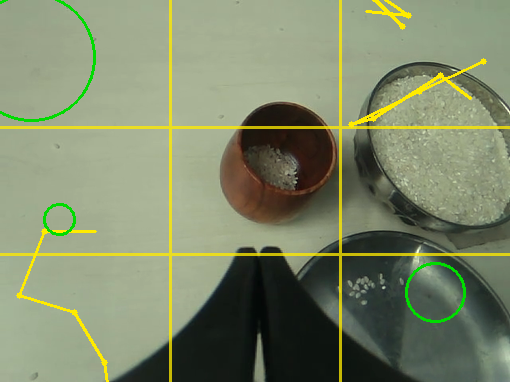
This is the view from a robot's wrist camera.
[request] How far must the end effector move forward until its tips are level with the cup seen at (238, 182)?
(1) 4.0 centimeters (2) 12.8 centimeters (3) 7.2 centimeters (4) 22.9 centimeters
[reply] 2
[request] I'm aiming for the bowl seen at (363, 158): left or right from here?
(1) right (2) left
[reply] 1
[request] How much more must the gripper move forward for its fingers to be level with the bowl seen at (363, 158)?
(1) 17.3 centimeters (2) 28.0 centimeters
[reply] 1
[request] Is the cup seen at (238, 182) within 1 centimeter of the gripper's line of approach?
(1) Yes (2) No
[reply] 2
